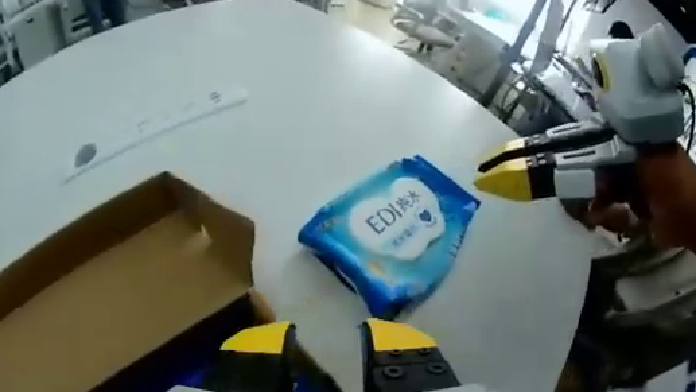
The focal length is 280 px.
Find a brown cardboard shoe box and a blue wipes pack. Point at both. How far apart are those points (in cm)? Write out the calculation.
Brown cardboard shoe box: pixel (155, 313), depth ≈ 13.5 cm
Blue wipes pack: pixel (389, 236), depth ≈ 24.6 cm
Difference across the image ≈ 16.0 cm
Depth difference = 24.6 − 13.5 = 11.1 cm
Straight-line distance = √(difference across the image² + depth difference²) = √(16.0² + 11.1²) = 19.5 cm
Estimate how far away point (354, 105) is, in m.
0.43
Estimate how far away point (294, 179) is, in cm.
31.4
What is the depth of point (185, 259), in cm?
17.8
